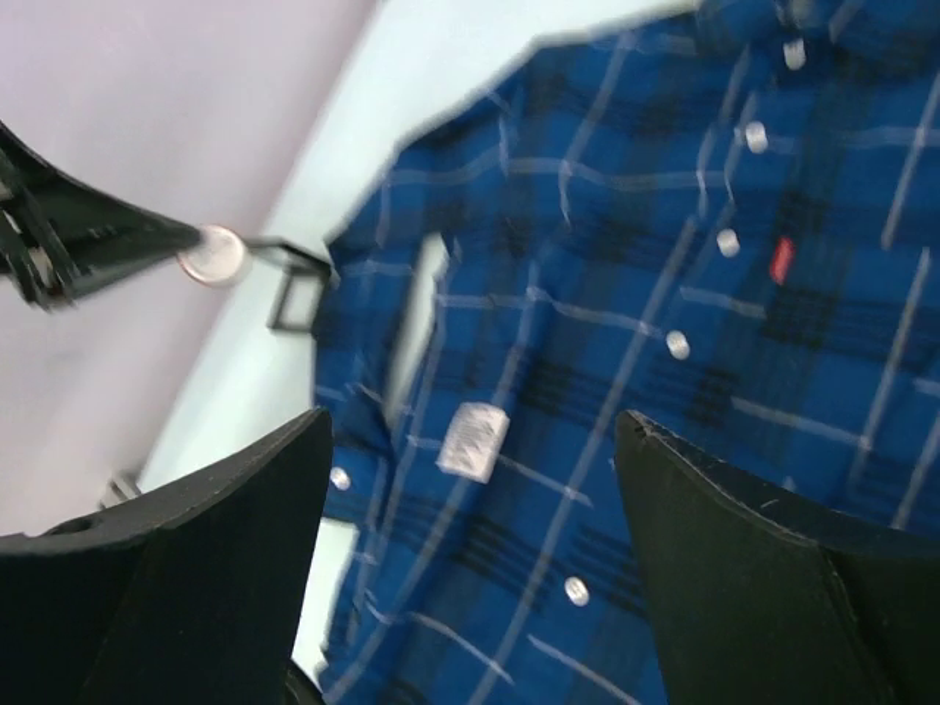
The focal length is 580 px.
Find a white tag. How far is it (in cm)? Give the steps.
Position in the image: (472, 447)
Edge pixels: (461, 474), (486, 404)
Span in the image = √((486 - 461)² + (474 - 404)²) = 74 px
Actual span ≈ 5.1 cm
Depth = focal length × actual span / span in the image = 580 × 5.1 / 74 = 40.0 cm
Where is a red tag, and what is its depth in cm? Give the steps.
Position in the image: (785, 250)
Edge pixels: (775, 281), (789, 238)
Span in the image = √((789 - 775)² + (281 - 238)²) = 45 px
Actual span ≈ 2.9 cm
Depth = focal length × actual span / span in the image = 580 × 2.9 / 45 = 37.4 cm
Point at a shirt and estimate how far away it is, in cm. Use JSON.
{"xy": [683, 212], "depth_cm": 39.4}
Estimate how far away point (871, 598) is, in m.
0.052
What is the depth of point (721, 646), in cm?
8.4
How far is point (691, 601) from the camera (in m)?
0.096
